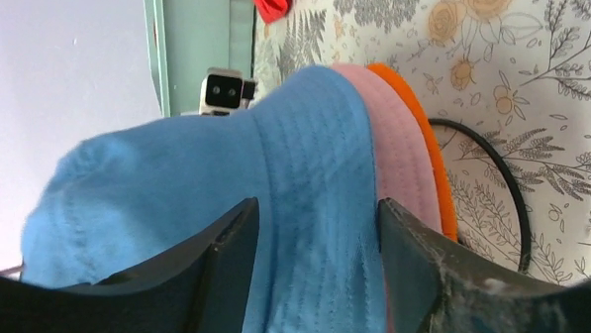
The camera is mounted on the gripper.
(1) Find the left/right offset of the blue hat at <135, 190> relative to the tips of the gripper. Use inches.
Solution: 2.8 inches to the left.
